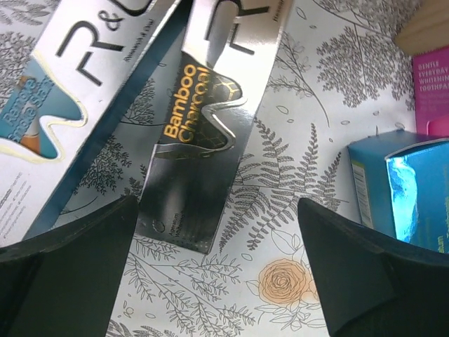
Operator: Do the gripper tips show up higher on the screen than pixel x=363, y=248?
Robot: Yes.
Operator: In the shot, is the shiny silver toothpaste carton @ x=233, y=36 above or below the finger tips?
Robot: The shiny silver toothpaste carton @ x=233, y=36 appears above the finger tips in the shot.
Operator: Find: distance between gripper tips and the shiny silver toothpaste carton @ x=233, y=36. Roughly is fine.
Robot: The shiny silver toothpaste carton @ x=233, y=36 is 8 cm away.
